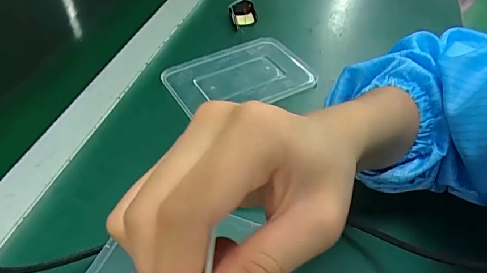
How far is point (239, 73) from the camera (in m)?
0.481
